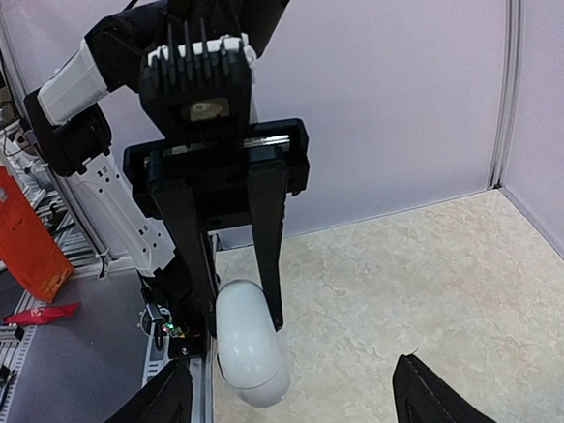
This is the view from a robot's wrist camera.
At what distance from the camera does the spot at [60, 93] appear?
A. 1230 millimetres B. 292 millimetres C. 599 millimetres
B. 292 millimetres

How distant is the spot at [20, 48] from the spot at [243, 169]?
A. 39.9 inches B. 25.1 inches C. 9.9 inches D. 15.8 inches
B. 25.1 inches

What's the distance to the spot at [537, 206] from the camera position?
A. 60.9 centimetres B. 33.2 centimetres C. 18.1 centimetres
A. 60.9 centimetres

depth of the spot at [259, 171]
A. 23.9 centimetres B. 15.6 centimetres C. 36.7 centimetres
B. 15.6 centimetres

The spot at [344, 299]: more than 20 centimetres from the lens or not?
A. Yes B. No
A. Yes

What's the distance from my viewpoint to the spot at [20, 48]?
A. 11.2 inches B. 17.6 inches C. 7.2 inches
B. 17.6 inches

